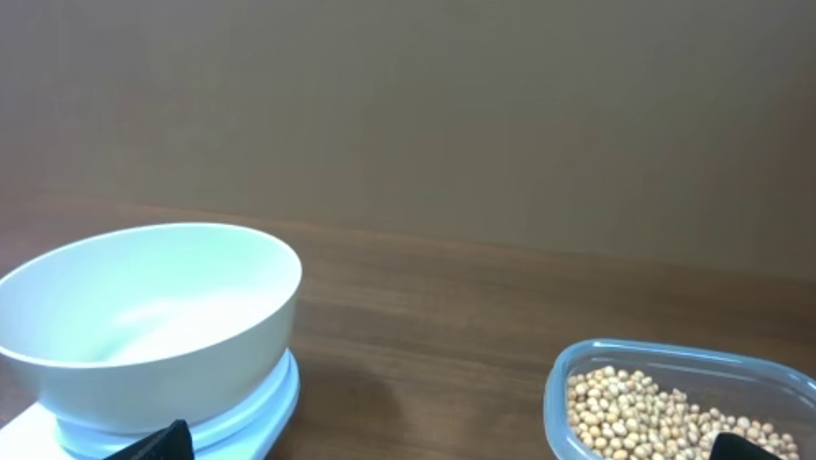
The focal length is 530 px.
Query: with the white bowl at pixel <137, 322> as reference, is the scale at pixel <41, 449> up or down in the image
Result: Down.
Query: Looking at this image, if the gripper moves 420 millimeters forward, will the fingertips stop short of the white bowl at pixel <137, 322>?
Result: No.
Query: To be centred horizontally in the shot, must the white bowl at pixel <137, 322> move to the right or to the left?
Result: Right.
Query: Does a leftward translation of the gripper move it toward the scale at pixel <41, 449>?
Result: Yes.
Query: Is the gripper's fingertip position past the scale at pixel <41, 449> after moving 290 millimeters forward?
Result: Yes.
